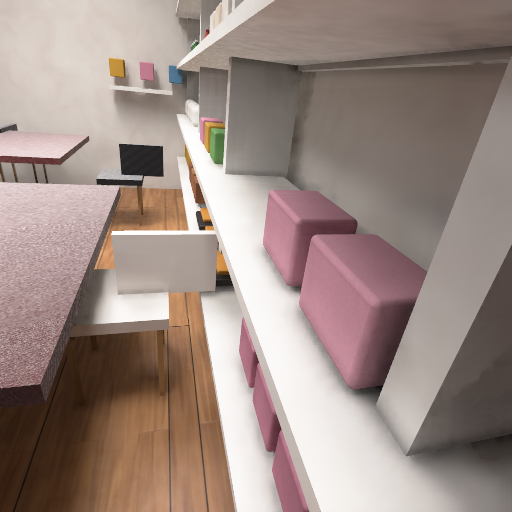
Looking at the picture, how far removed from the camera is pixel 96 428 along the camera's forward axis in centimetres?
142.0

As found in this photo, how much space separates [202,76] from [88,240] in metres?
1.875

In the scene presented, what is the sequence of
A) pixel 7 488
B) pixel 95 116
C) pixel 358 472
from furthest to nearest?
1. pixel 95 116
2. pixel 7 488
3. pixel 358 472

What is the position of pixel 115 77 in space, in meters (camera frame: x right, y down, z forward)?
(-1.654, -2.102, 3.872)

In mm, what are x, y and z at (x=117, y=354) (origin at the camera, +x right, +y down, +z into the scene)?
(-760, 541, 1806)

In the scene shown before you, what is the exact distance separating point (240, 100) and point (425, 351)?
1.381 m

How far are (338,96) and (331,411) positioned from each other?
1179 millimetres

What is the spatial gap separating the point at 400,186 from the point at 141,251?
3.401ft

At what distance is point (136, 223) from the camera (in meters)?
3.425

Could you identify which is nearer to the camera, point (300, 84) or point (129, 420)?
point (129, 420)

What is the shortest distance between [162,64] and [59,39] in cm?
108.5

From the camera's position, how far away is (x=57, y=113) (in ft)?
12.789

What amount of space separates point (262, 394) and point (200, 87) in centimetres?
249.0

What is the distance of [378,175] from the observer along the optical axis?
1039mm

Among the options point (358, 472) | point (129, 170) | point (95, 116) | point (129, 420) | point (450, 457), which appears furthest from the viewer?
point (95, 116)

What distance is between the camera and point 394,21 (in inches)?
19.28

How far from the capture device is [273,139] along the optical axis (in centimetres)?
158.1

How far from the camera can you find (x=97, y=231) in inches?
56.37

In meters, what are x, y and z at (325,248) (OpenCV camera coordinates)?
(0.115, -0.012, 0.546)

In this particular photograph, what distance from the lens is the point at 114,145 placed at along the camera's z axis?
4.201 m

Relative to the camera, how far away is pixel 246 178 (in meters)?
1.572

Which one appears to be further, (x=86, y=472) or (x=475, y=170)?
(x=86, y=472)
